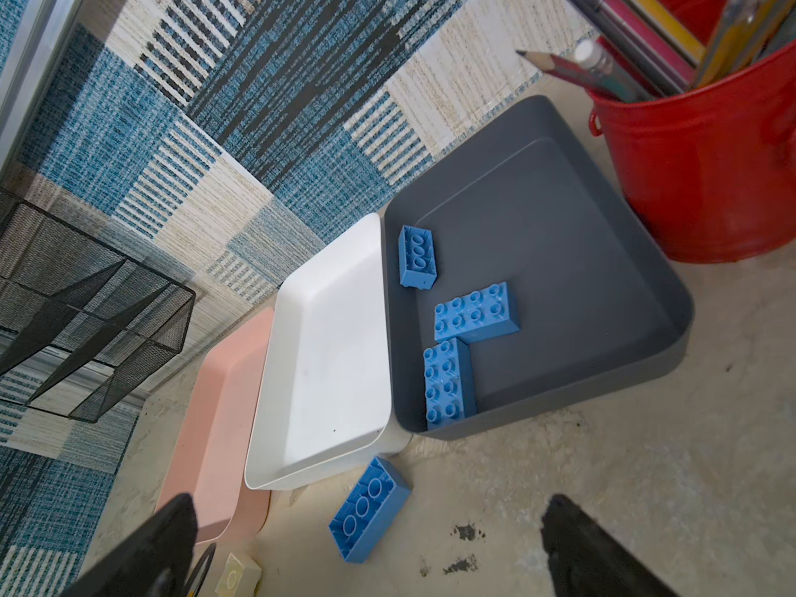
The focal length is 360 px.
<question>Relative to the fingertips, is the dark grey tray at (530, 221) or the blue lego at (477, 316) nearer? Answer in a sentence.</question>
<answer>The blue lego, it's closer.</answer>
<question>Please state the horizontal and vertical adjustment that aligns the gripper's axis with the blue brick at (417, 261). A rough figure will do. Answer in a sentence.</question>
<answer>The gripper should go 2 in to the right and 1 in down.</answer>
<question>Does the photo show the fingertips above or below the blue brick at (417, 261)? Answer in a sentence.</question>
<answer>In the photo, the fingertips are below the blue brick at (417, 261).</answer>
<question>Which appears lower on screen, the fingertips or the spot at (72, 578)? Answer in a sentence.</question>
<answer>In the image, the spot at (72, 578) appears lower than the fingertips.</answer>
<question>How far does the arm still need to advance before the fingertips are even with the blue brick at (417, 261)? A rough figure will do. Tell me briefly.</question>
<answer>11 in in the pointing direction.</answer>
